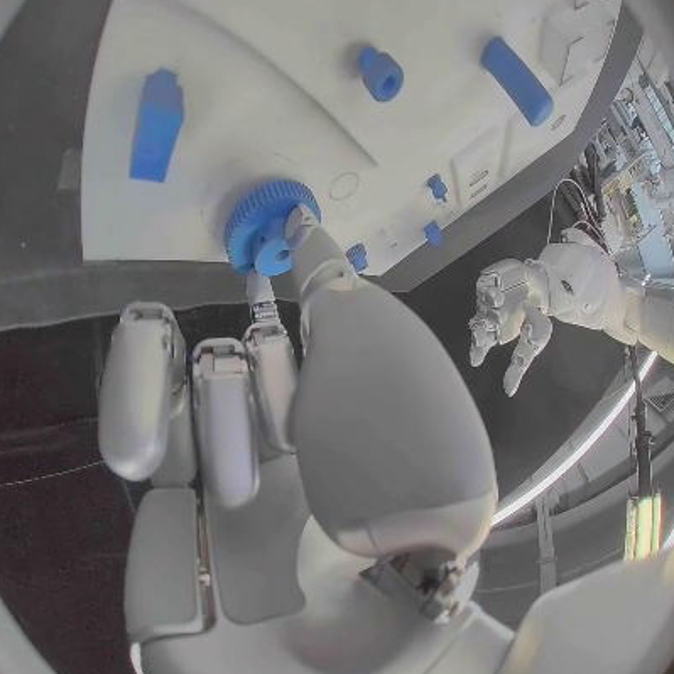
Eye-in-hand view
**For this image, determine the depth of pixel <262, 83>. Give it in millimeters. Number only.**
62

**For this image, determine the depth of pixel <421, 141>. Give it in millimeters. Number only.**
114

**For this image, determine the depth of pixel <242, 90>. Give it in millimeters. Number only.**
61

**For this image, determine the depth of pixel <409, 272>. Give it in millimeters. Number only.**
505

**For this image, determine the depth of pixel <264, 195>. Give it in millimeters. Number only.**
108

**For this image, determine the depth of pixel <193, 98>. Give it in millimeters. Number only.**
53

